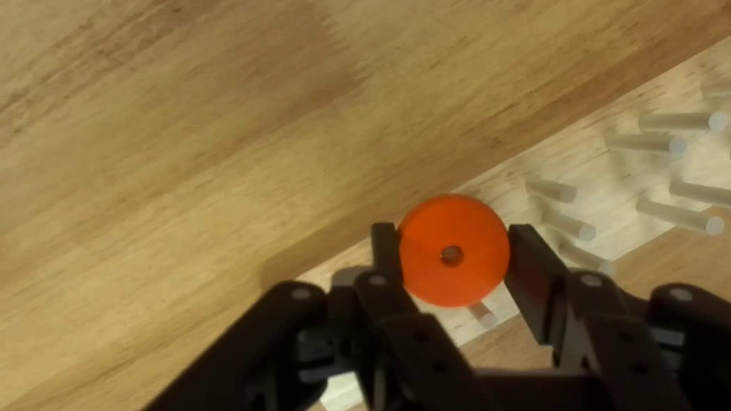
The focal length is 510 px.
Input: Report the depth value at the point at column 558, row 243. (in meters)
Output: 0.193 meters.
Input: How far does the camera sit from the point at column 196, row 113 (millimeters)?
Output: 185 millimeters.
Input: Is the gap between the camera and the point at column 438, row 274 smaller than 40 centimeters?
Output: Yes.
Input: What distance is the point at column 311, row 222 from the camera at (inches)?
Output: 7.6 inches.
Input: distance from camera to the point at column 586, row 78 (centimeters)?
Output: 19.6 centimeters.
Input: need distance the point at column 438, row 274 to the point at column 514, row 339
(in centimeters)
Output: 7.0 centimeters.
